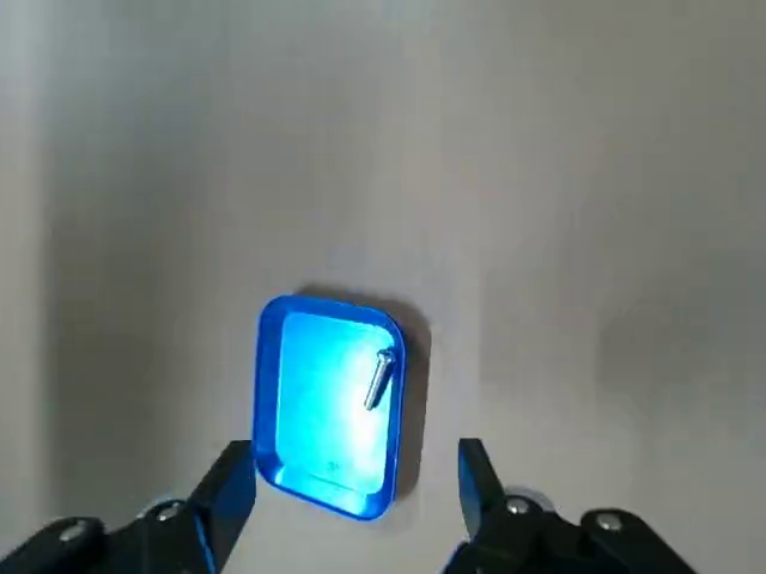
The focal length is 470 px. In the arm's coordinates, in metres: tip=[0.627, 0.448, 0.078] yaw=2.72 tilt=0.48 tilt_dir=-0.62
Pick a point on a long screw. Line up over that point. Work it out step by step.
Long screw: at (380, 379)
Where the gripper would land: (440, 397)
Gap right in the image ~ -0.027 m
Gap up in the image ~ 0.008 m
Image right, in the arm's axes = (cos(yaw), sin(yaw)) = (cos(2.72), sin(2.72)) = (-0.912, 0.409)
Image up, in the arm's axes = (-sin(yaw), cos(yaw)) = (-0.409, -0.912)
Move = gap right * image right + gap up * image up = -0.027 * (-0.912, 0.409) + 0.008 * (-0.409, -0.912) = (0.021, -0.018) m
Target = tip + move = (0.627, 0.448) + (0.021, -0.018) = (0.648, 0.430) m
Distance to move = sqrt(0.021**2 + (-0.018)**2) = 0.028 m
Already lined up (within 0.02 m)? 0.028 >= 0.02, so no
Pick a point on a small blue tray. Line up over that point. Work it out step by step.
Small blue tray: at (314, 407)
Where the gripper would land: (440, 397)
Gap right in the image ~ -0.069 m
Gap up in the image ~ -0.011 m
Image right, in the arm's axes = (cos(yaw), sin(yaw)) = (cos(2.72), sin(2.72)) = (-0.912, 0.409)
Image up, in the arm's axes = (-sin(yaw), cos(yaw)) = (-0.409, -0.912)
Move = gap right * image right + gap up * image up = -0.069 * (-0.912, 0.409) + (-0.011) * (-0.409, -0.912) = (0.067, -0.018) m
Target = tip + move = (0.627, 0.448) + (0.067, -0.018) = (0.694, 0.430) m
Distance to move = sqrt(0.067**2 + (-0.018)**2) = 0.069 m
Already lined up (within 0.02 m)? 0.069 >= 0.02, so no
